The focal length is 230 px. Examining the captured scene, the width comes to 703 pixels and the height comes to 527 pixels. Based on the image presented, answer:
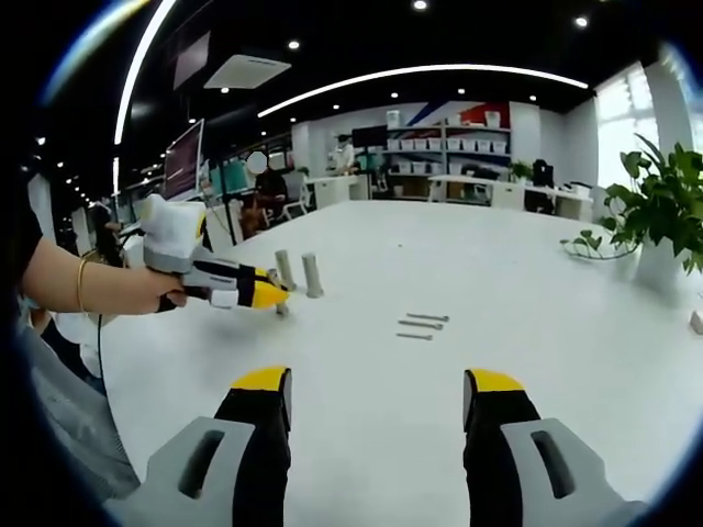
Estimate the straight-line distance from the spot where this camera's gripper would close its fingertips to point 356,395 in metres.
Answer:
0.077

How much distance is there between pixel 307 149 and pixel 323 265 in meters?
6.096

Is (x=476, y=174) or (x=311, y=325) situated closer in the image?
(x=311, y=325)

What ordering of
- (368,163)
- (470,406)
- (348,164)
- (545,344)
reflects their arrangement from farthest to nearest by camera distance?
1. (348,164)
2. (368,163)
3. (545,344)
4. (470,406)

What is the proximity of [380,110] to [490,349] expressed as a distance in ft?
20.409

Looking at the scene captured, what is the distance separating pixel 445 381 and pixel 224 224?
7.267 ft

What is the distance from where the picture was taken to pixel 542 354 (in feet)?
0.620

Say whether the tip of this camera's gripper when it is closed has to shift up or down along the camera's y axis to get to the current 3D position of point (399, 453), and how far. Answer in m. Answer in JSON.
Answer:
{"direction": "down", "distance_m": 0.074}

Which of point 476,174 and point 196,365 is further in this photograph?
point 476,174

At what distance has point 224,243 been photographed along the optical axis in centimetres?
187.3

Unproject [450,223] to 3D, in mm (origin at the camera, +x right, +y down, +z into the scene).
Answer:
(260, -138, 674)

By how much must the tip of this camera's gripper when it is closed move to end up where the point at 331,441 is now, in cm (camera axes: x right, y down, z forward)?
(-3.1, 7.2, 1.5)

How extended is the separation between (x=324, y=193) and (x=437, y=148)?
2971 millimetres

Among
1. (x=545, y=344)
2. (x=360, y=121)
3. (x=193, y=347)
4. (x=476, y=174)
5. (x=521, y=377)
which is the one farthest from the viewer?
(x=360, y=121)

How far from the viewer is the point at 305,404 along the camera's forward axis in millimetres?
174

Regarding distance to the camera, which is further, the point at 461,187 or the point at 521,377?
the point at 461,187

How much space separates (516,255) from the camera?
0.428 metres

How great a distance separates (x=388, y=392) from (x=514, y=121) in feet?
19.216

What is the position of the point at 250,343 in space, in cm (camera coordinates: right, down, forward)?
(-14.0, 9.1, 24.8)

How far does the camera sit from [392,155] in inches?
202.42

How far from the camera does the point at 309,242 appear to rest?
0.587m

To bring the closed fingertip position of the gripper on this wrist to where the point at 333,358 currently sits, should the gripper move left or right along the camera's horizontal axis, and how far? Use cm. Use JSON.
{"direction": "left", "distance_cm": 3.8}

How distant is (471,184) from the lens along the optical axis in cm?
408.5

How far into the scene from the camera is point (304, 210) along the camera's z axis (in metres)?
2.603

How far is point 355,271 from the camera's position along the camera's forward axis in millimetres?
409

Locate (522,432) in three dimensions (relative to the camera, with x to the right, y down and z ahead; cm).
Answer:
(6.4, 6.8, 6.1)

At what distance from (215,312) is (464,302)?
0.373 m
